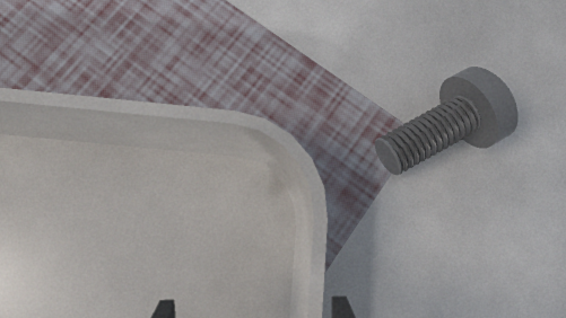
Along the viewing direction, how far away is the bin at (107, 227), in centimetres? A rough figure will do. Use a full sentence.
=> From where the picture was taken, the bin at (107, 227) is about 21 centimetres away.
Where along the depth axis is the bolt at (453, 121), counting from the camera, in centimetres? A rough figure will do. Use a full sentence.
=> Relative to the camera, the bolt at (453, 121) sits at a depth of 20 centimetres.
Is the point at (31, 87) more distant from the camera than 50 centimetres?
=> nope
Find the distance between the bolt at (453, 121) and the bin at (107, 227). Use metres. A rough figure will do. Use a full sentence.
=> The direct distance between the bolt at (453, 121) and the bin at (107, 227) works out to 0.17 metres.
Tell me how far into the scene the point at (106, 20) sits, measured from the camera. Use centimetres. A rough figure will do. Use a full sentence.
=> The distance between the lens and the point at (106, 20) is 23 centimetres.
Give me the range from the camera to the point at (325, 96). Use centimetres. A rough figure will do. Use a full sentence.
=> In this image, the depth of the point at (325, 96) is roughly 23 centimetres.
